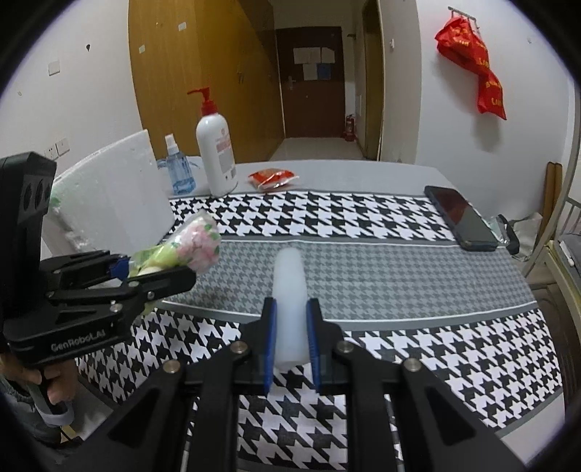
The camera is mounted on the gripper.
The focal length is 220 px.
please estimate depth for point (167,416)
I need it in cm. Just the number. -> 4.0
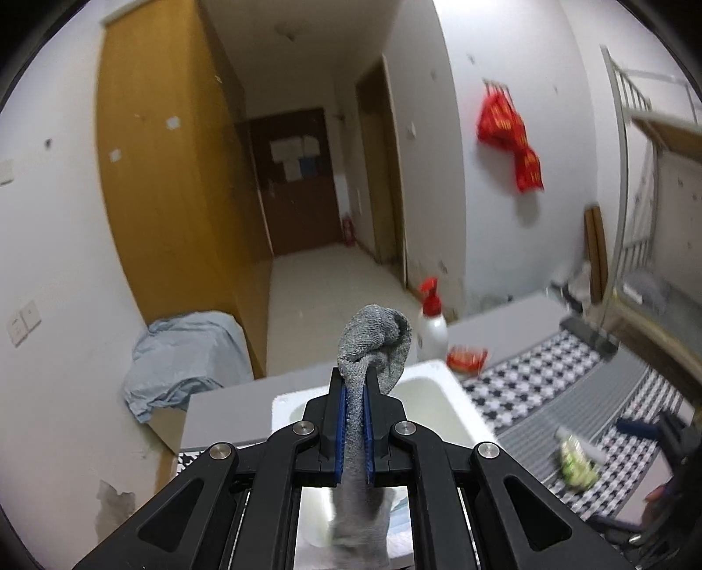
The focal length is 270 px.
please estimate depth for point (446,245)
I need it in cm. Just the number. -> 157.8
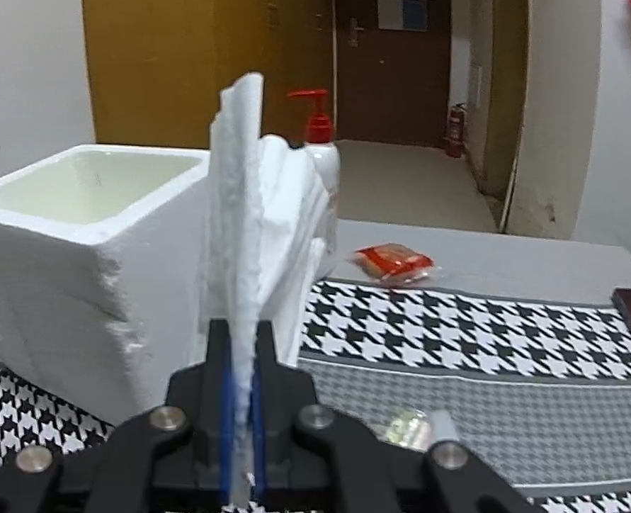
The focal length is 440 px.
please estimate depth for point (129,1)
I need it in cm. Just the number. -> 130.0
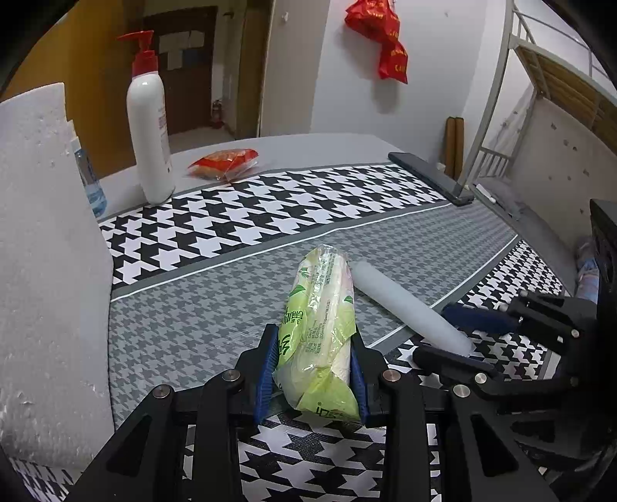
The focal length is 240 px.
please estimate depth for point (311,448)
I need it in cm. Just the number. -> 9.6
